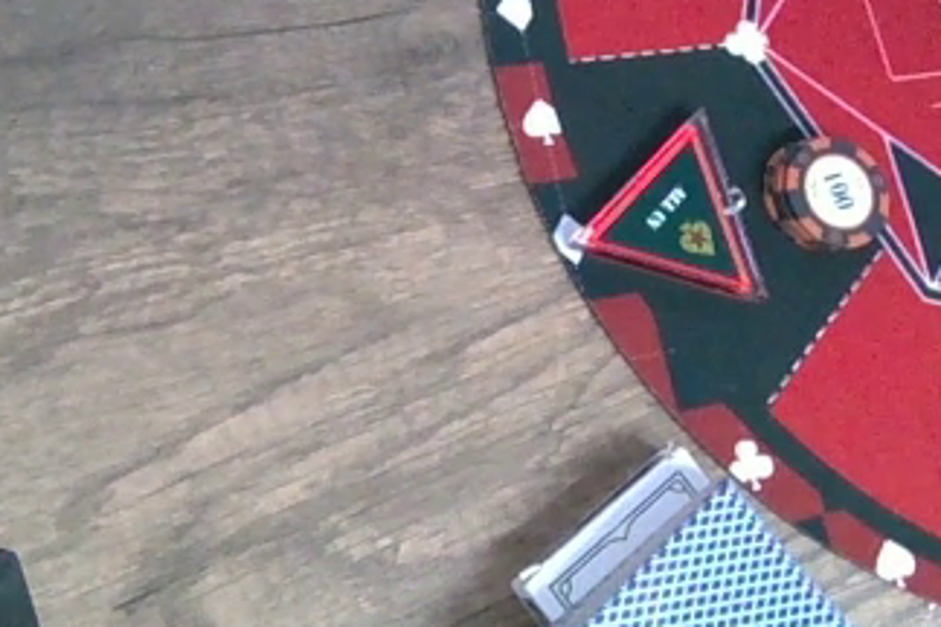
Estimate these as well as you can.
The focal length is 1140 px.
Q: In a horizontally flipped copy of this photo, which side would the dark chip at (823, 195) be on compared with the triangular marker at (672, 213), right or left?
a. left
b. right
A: a. left
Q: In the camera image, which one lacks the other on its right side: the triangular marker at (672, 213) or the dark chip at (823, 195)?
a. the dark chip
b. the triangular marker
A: a. the dark chip
